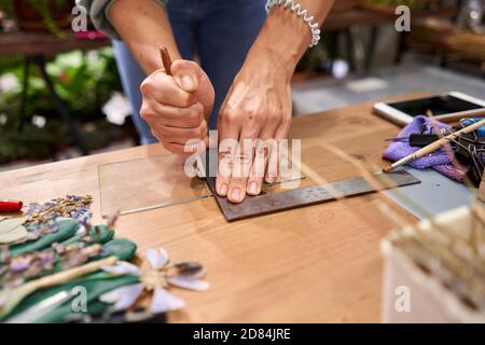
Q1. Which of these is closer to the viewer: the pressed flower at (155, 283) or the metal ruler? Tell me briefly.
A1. the pressed flower

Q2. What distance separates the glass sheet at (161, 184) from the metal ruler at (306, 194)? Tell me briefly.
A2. Somewhere around 0.195 m.

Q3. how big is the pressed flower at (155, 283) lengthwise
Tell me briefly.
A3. I'd guess 0.115 m.

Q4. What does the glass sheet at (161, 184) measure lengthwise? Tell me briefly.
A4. 0.266 m or so.

